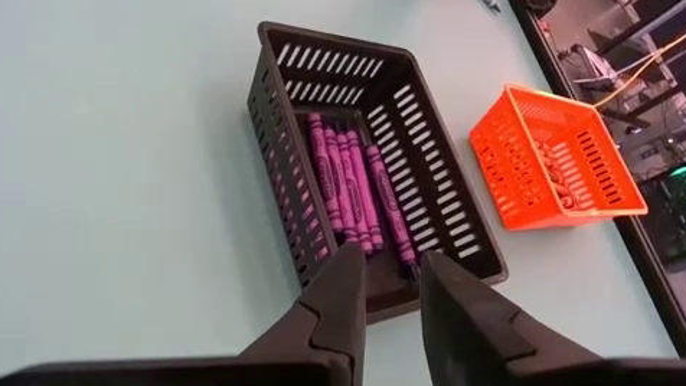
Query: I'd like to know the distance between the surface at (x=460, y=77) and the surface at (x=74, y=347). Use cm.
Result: Straight line: 37 cm.
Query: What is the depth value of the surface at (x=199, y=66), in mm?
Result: 263 mm.
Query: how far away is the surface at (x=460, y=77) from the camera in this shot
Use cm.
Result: Its depth is about 43 cm.
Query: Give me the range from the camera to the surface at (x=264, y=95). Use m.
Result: That's 0.24 m.
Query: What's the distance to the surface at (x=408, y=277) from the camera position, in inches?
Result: Roughly 11 in.
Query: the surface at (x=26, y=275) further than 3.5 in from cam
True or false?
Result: True.
